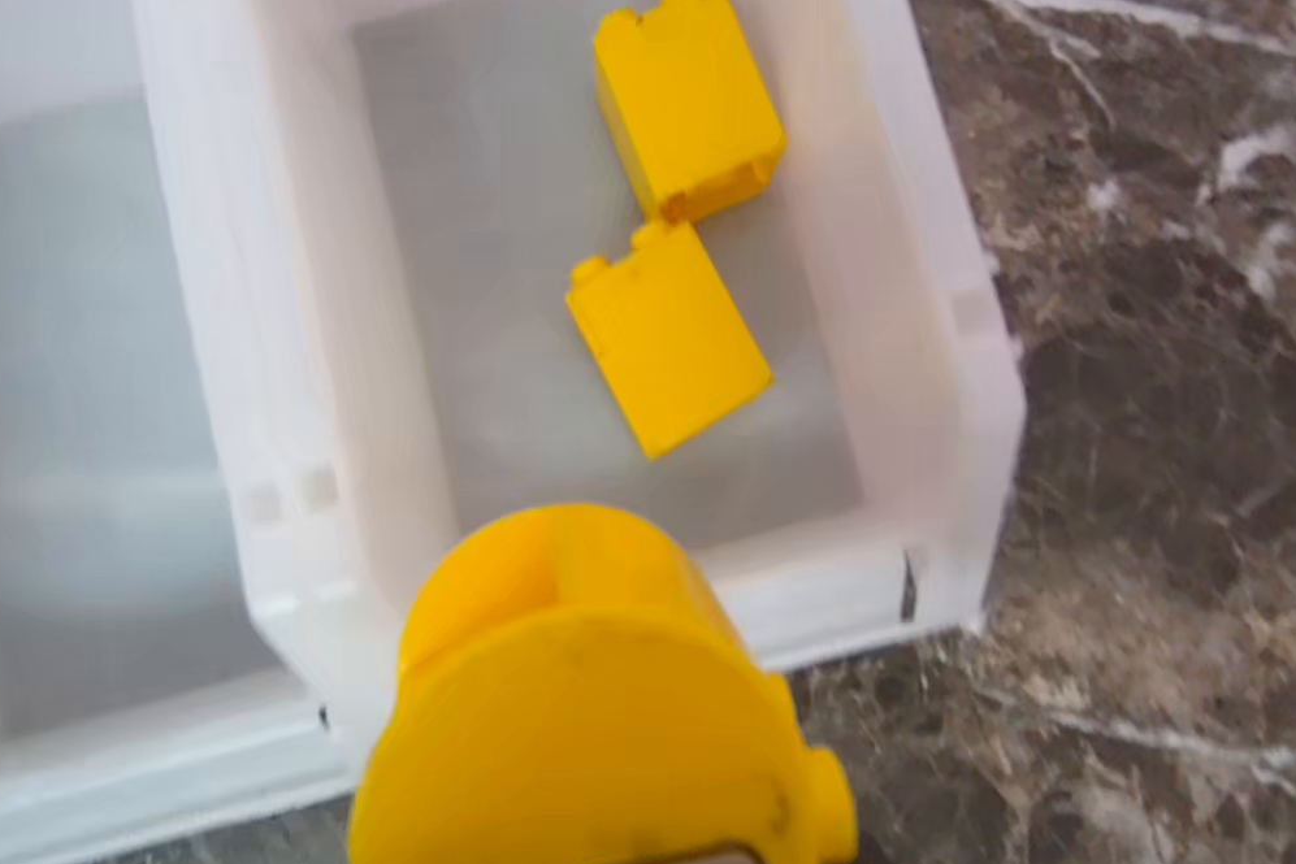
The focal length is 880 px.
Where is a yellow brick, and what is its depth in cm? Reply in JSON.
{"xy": [655, 315], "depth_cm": 19.6}
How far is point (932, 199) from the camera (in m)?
0.149
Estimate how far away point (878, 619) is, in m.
0.183
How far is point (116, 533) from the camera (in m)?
0.220
